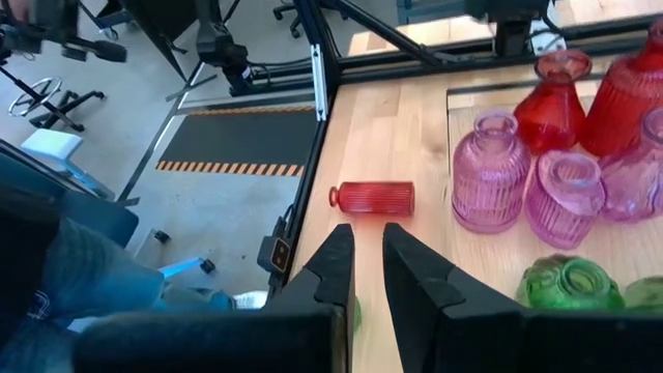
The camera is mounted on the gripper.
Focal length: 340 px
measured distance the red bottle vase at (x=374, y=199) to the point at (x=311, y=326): 48 centimetres
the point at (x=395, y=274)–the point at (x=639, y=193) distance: 30 centimetres
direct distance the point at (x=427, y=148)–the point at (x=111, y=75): 342 centimetres
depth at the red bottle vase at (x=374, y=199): 50 centimetres
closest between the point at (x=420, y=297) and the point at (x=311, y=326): the point at (x=311, y=326)
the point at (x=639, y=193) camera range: 27 centimetres
